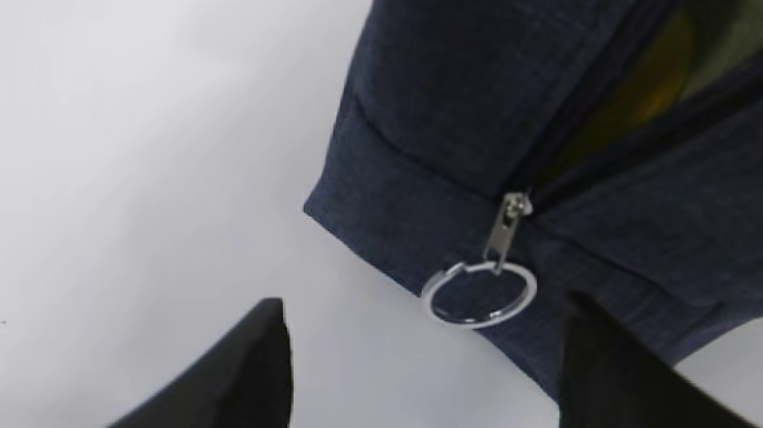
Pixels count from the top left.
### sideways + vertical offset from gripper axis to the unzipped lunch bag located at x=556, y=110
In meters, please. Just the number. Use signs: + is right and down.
(+0.027, -0.037)

